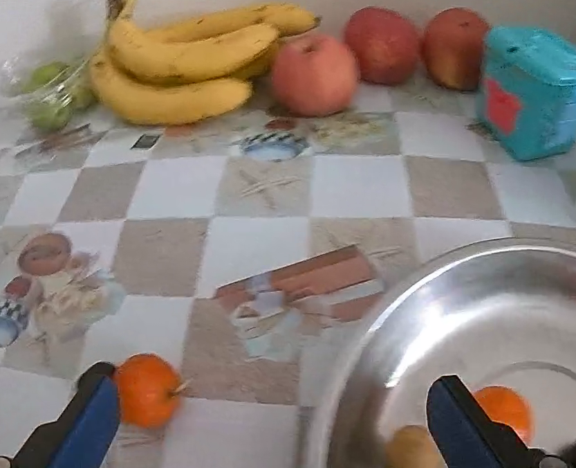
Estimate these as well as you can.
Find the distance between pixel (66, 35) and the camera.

43.3 centimetres

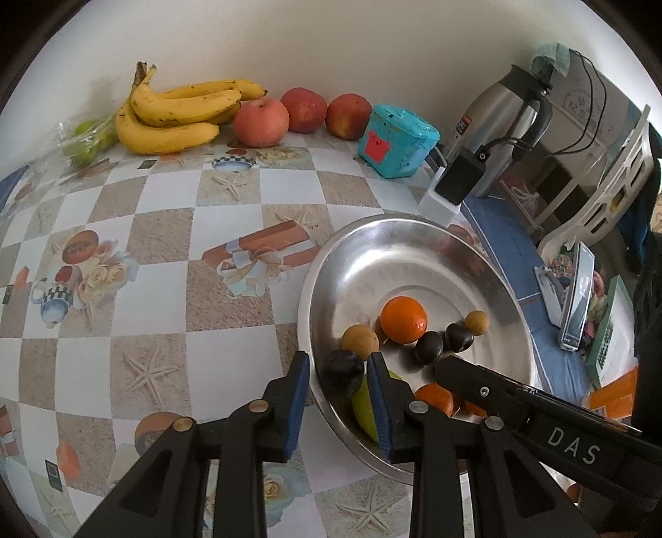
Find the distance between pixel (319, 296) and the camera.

17.3 centimetres

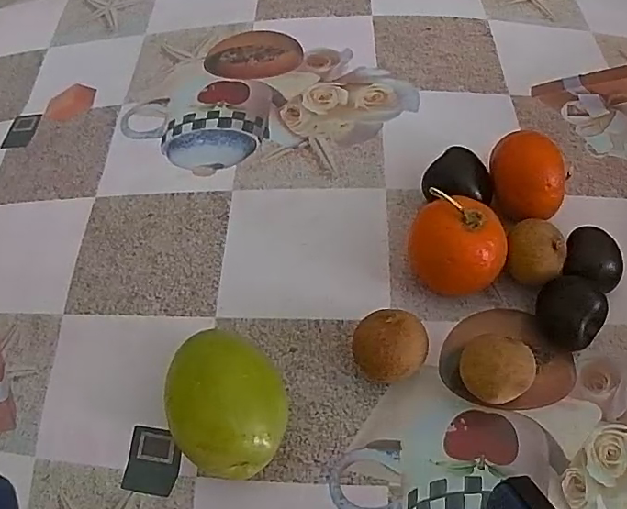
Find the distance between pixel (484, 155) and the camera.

24.5 centimetres

